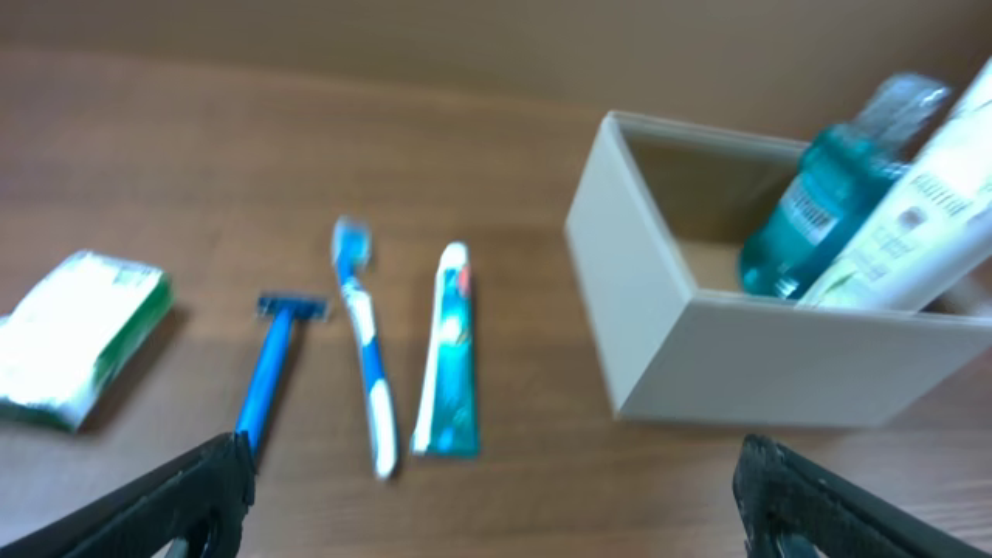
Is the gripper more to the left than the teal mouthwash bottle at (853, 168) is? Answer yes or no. yes
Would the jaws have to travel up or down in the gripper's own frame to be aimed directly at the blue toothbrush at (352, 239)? down
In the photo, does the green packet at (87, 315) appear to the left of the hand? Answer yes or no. yes
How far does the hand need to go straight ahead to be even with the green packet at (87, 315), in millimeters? 146 millimeters
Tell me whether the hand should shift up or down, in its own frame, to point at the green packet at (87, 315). down
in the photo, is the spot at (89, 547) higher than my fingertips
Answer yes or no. no
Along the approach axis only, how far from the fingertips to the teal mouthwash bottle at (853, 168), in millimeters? 244 millimeters
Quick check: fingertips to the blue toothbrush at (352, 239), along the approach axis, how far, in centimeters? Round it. 26 centimeters
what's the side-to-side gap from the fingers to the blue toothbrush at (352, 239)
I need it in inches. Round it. left 4 inches
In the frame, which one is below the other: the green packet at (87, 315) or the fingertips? the fingertips
